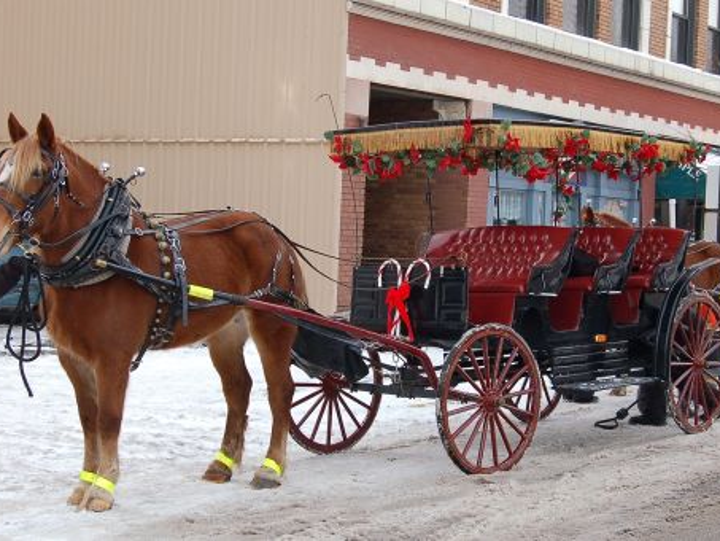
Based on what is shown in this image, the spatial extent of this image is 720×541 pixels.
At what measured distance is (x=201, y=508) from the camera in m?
7.25

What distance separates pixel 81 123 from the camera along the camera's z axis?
1885 cm

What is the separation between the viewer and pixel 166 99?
17968mm

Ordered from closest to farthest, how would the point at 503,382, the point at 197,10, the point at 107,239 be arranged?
the point at 107,239 → the point at 503,382 → the point at 197,10

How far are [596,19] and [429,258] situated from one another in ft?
41.3

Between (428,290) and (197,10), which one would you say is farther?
(197,10)

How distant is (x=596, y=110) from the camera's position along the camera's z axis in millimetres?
20780

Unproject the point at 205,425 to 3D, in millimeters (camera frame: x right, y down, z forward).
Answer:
(-1249, 1257, 10152)

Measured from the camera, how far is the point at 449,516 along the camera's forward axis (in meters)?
7.12

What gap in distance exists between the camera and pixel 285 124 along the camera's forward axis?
16.8 m

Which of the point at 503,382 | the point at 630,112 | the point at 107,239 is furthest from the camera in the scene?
the point at 630,112

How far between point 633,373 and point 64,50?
39.1 ft

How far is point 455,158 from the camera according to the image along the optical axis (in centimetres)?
886

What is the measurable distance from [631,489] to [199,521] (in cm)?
280

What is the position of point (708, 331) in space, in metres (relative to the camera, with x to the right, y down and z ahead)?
(2.90, 0.51, 10.28)

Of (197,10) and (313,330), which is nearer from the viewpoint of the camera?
(313,330)

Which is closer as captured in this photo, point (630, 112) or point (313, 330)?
point (313, 330)

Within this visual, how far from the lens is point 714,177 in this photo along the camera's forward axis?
1510cm

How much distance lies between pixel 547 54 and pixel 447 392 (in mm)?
12496

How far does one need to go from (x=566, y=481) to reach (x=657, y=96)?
1558cm

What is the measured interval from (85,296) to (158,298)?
448mm

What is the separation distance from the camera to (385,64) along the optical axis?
16.7 meters

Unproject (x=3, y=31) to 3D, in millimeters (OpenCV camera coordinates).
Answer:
(-5575, -3748, 19724)
